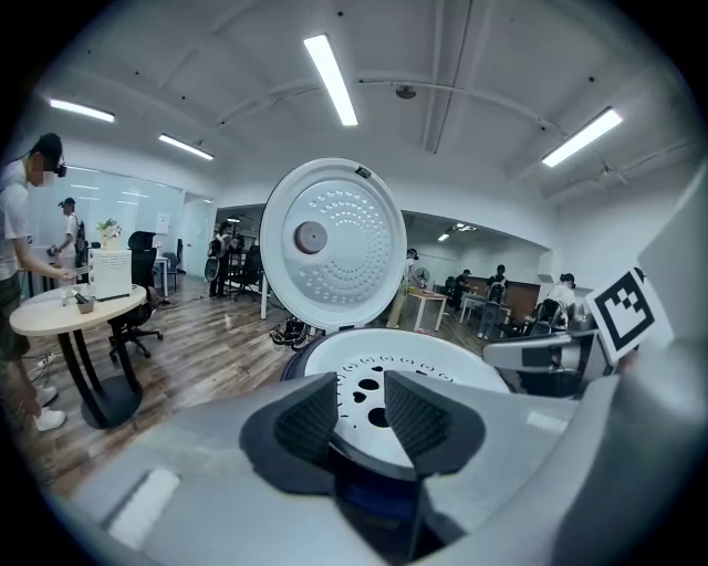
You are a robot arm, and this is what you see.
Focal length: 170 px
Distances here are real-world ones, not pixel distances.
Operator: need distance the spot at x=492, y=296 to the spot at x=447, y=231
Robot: Approximately 2.70 metres.
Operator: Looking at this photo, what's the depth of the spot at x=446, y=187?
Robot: 2.42 metres, roughly.
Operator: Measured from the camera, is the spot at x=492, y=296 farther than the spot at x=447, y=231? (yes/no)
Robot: no
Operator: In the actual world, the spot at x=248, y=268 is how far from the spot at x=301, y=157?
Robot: Roughly 2.55 metres in a straight line.
